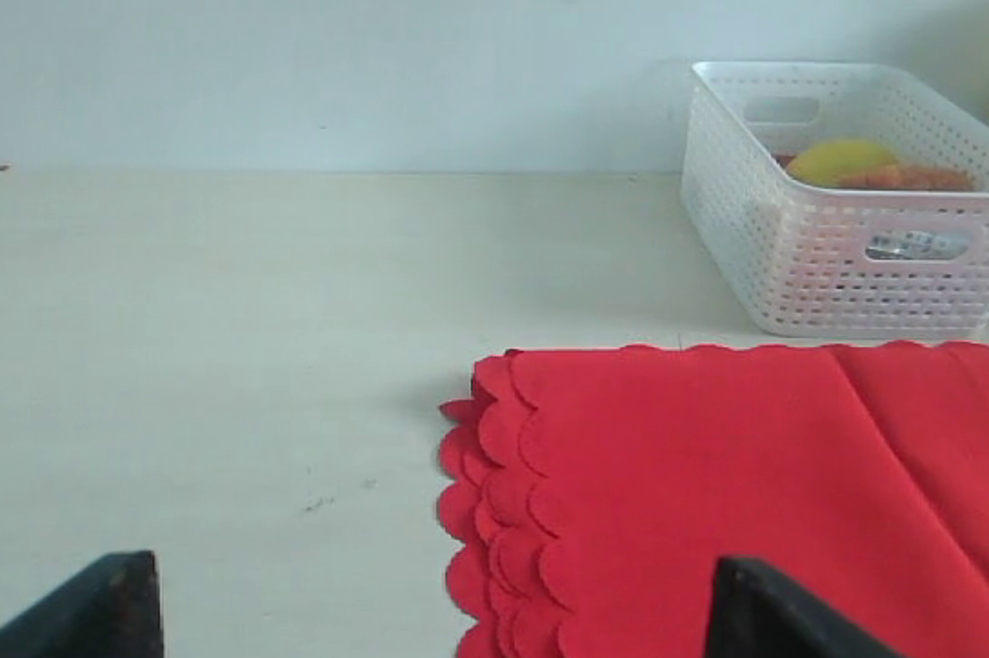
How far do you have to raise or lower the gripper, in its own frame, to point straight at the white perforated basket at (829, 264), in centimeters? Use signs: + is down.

+3.4

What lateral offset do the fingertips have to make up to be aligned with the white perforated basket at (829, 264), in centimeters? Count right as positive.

+20.1

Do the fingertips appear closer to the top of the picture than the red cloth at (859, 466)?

no

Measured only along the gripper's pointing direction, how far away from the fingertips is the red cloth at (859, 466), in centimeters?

24.8

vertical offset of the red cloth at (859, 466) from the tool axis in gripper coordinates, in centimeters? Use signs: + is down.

+9.8

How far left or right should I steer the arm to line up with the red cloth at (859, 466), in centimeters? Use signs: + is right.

+18.1

